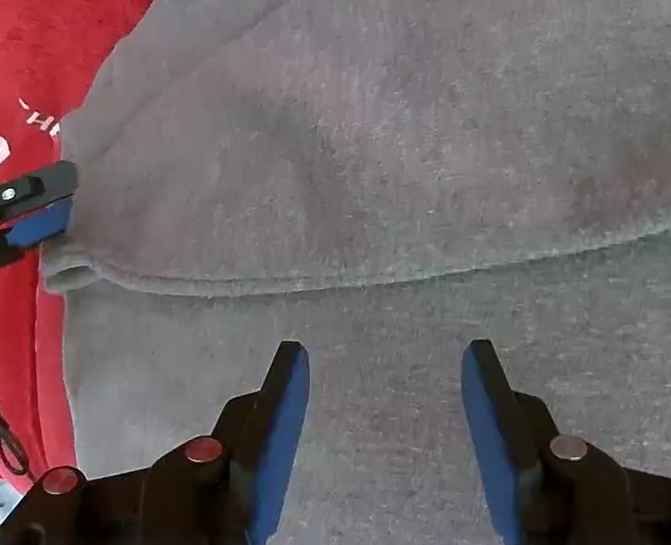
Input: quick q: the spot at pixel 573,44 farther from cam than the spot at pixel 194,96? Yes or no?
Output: No.
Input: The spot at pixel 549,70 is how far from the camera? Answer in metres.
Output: Roughly 0.124 m.
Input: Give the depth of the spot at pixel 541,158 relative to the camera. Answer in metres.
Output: The camera is 0.125 m from the spot at pixel 541,158.
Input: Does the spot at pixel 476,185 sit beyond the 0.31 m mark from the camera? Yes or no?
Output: No.
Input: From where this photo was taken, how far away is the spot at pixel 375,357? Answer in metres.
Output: Approximately 0.159 m.
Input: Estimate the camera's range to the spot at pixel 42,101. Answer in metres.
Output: It's 0.427 m away.
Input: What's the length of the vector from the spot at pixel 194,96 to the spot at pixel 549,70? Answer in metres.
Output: Looks like 0.164 m.
